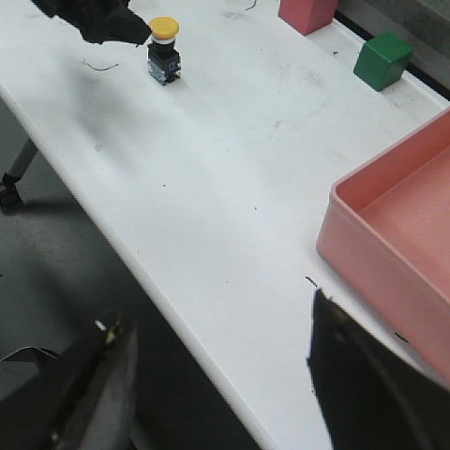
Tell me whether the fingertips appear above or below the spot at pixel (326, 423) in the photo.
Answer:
above
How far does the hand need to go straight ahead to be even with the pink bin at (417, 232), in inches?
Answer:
14.4
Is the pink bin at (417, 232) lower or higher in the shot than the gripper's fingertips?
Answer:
higher
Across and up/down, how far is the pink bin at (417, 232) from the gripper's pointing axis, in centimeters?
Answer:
right 21.6, down 12.3
